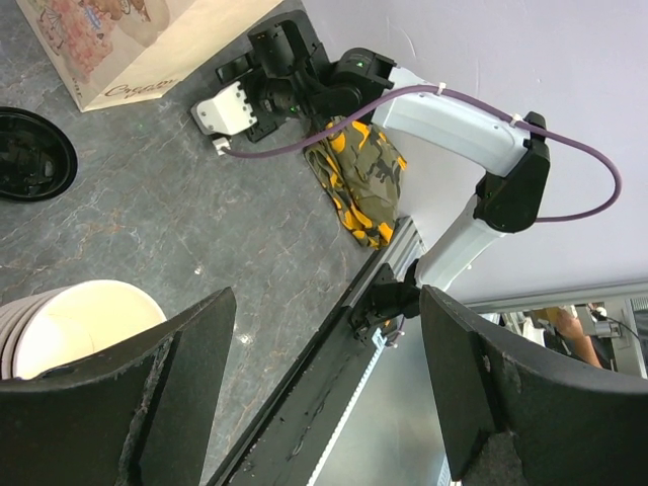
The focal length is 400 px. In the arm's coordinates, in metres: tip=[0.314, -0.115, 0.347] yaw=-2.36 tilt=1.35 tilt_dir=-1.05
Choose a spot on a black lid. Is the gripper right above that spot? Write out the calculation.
Black lid: pixel (36, 152)
Where the gripper would land: (87, 342)
Offset right in the picture ≈ -0.051 m
Offset up in the picture ≈ 0.182 m
Picture right, in the arm's axes = (cos(yaw), sin(yaw)) = (cos(-2.36), sin(-2.36)) = (-0.710, -0.704)
Picture up, in the arm's axes = (-sin(yaw), cos(yaw)) = (0.704, -0.710)
Move = offset right · picture right + offset up · picture up = -0.051 · (-0.710, -0.704) + 0.182 · (0.704, -0.710) = (0.164, -0.093) m
New position = tip + move = (0.314, -0.115) + (0.164, -0.093) = (0.478, -0.208) m
Length of the move = √(0.164² + (-0.093)²) = 0.189 m
Lined up (within 0.02 m)? 0.189 ≥ 0.02, so no
